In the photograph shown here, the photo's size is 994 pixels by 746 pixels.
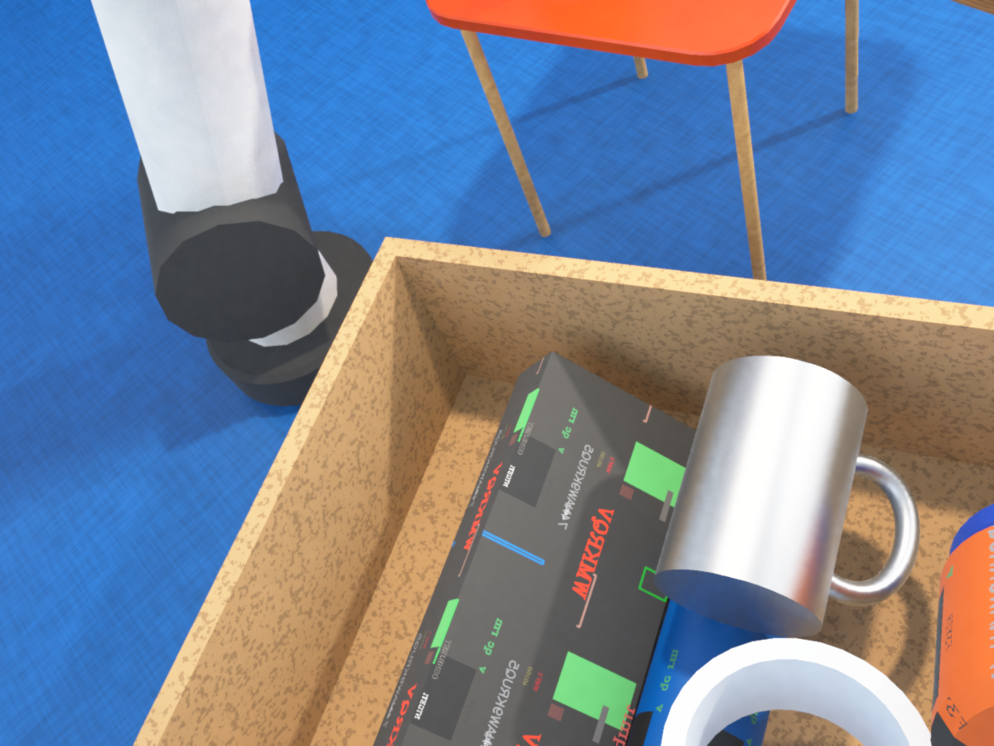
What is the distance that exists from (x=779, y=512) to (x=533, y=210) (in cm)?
30.6

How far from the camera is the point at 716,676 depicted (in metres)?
0.361

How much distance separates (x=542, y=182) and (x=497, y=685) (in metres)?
0.363

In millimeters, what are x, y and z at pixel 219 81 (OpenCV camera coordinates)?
(-130, -137, 468)

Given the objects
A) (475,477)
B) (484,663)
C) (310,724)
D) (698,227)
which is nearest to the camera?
(484,663)

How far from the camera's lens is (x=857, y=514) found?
490 millimetres

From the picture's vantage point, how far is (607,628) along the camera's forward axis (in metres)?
0.449

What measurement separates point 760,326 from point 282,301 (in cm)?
26.7

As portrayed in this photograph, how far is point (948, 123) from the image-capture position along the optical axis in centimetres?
60.2

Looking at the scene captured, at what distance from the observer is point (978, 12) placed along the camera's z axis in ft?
2.106

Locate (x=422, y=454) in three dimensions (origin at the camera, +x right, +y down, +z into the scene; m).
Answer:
(-0.043, 0.046, 0.568)

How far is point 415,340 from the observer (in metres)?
0.541

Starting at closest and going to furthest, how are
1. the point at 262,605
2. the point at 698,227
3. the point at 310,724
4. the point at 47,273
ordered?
1. the point at 262,605
2. the point at 310,724
3. the point at 698,227
4. the point at 47,273

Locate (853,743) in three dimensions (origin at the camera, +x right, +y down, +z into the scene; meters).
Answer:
(0.156, 0.162, 0.437)

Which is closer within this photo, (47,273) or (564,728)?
(564,728)

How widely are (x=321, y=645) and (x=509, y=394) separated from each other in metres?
0.178

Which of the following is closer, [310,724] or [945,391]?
[945,391]

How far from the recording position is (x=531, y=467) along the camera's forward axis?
45.7 centimetres

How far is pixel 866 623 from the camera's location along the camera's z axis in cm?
46.2

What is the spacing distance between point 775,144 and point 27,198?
1.979 feet

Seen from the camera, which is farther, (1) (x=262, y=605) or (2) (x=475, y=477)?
(2) (x=475, y=477)

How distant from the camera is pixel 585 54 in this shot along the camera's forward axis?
729 mm

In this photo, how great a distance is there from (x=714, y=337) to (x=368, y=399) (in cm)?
17.4
